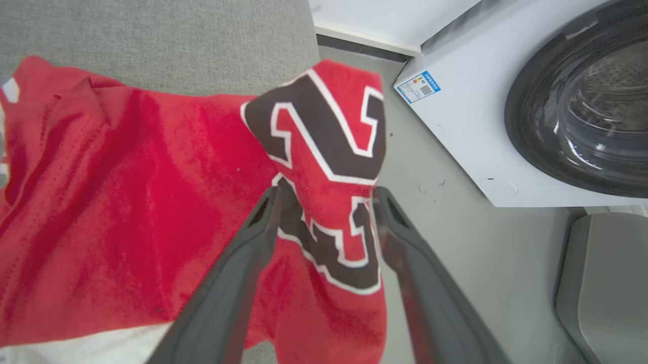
Distance of the spot at pixel (163,177) from the lens? -> roughly 5.9 inches
What's the depth of the spot at pixel (214,113) in this frame? -> roughly 6.4 inches
Work out how far the spot at pixel (202,298) is from the camera's viewpoint. -> roughly 2.4 inches
How far back from the lens is the spot at pixel (194,211)? -> roughly 6.3 inches
Is the gap between the camera and the spot at pixel (287,67) smaller than 18 inches? Yes or no? -> yes
Going by depth from the camera, is the spot at pixel (203,247) the nearer one relative to the spot at pixel (125,144)? Yes or no? -> no
Please compute the straight-line distance between the spot at pixel (287,67) and the spot at pixel (163,177). -> roughly 5.6 inches
How much distance lies between the spot at pixel (194,211) and the spot at pixel (203,247), point to point? -> roughly 1.0 inches
